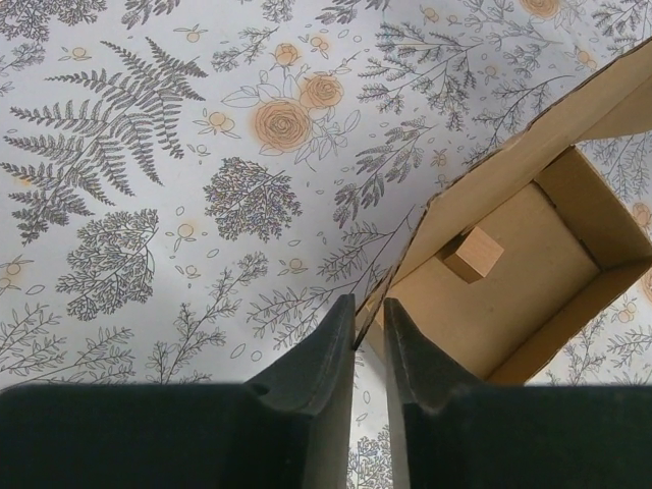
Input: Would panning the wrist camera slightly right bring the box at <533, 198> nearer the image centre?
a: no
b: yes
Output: b
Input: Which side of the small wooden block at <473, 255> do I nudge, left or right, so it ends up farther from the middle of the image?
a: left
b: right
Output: a
